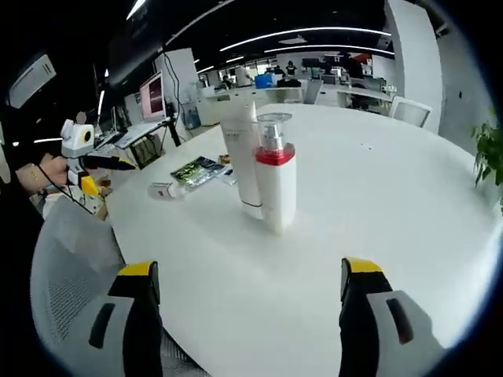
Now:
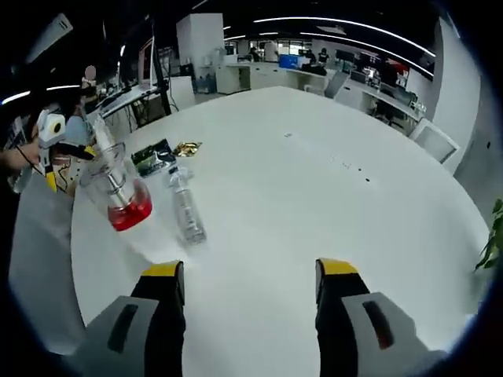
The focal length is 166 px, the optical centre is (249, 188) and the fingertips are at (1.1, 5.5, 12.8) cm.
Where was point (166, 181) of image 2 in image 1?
[226, 182]
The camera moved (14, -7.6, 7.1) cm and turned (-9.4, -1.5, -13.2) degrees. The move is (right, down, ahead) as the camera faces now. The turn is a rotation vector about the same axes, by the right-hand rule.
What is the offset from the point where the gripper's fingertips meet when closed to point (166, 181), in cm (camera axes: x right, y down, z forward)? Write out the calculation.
Same point in image 1: (226, 182)
Lens distortion: too large to triangulate
Depth by eye ≈ 30.6 cm
Right of the camera ≈ -16.8 cm
Down from the camera ≈ -1.4 cm
Offset = (right, down, depth) − fingertips = (-16.8, -1.4, 30.6) − (1.1, 5.5, 12.8) = (-17.9, -6.9, 17.8) cm
Between the fingers? no
